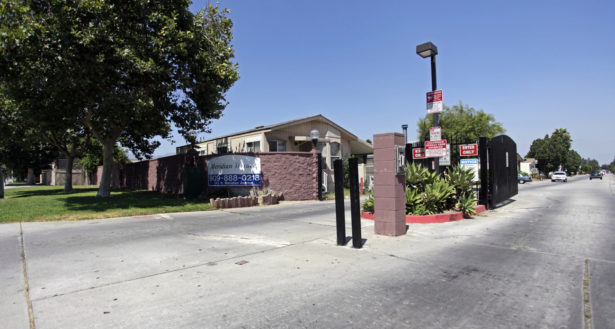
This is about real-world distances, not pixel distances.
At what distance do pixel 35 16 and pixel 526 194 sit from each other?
24902 mm

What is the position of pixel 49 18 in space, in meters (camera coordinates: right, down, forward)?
(-8.45, -4.78, 11.42)

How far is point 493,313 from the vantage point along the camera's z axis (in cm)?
375

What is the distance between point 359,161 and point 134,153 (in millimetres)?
16366

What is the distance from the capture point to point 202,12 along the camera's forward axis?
15093mm

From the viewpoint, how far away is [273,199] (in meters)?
15.4

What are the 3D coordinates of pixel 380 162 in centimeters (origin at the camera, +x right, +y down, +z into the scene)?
(159, -4, 763)

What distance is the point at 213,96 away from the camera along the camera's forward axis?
1482cm

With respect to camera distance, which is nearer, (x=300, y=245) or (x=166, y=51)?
(x=300, y=245)

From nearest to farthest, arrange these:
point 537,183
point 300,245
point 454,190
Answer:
point 300,245, point 454,190, point 537,183

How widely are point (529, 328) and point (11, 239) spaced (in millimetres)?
9739

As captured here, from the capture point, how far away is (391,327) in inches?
135

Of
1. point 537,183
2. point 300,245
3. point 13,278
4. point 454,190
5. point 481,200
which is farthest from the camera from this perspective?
point 537,183

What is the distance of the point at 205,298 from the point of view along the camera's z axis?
4.17 meters

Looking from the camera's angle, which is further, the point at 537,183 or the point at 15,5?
the point at 537,183

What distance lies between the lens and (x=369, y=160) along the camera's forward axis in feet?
94.2

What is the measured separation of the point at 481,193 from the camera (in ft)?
39.1

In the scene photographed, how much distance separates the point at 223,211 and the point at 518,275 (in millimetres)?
9820

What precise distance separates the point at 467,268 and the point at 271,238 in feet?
12.9

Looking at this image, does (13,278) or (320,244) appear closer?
(13,278)

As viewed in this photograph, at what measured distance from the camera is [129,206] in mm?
13454

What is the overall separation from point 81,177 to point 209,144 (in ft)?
77.2

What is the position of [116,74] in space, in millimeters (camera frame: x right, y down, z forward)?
(-7207, -3395, 13203)
